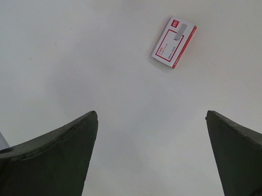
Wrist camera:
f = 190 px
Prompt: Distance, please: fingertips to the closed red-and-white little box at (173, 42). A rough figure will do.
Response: Approximately 16 centimetres.

